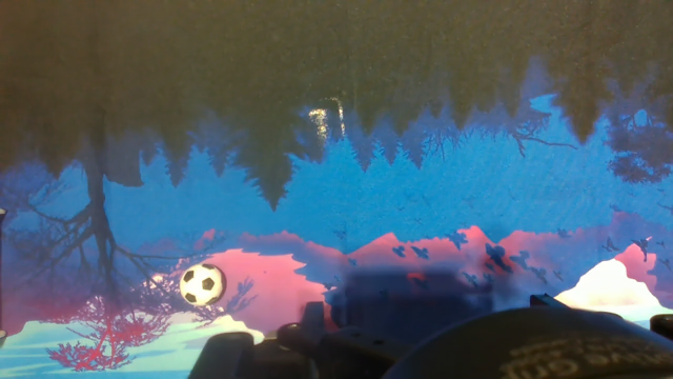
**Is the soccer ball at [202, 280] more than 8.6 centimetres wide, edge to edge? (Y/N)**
N.

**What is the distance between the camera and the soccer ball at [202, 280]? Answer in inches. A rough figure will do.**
About 16 inches.

